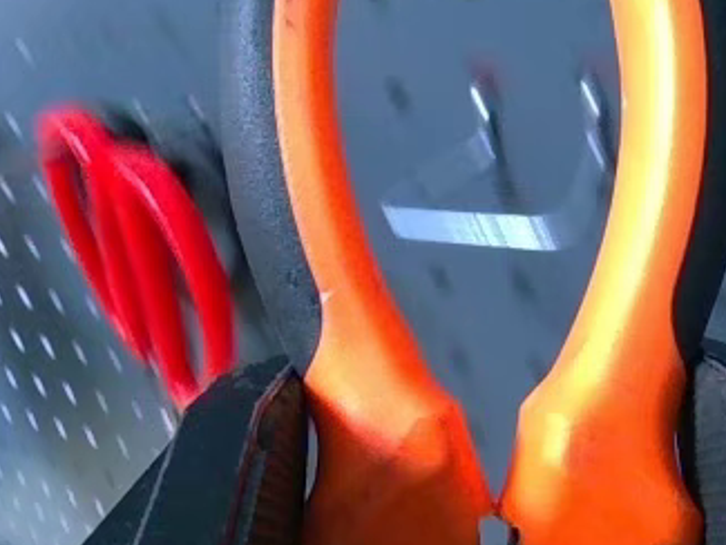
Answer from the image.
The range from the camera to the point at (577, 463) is 8.2 centimeters.
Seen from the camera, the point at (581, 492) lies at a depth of 8.2 centimeters.
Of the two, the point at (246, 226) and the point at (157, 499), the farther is the point at (246, 226).
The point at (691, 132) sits 8.5 centimeters from the camera.
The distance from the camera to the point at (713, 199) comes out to 8.5 centimeters.
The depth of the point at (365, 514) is 8.5 centimeters.
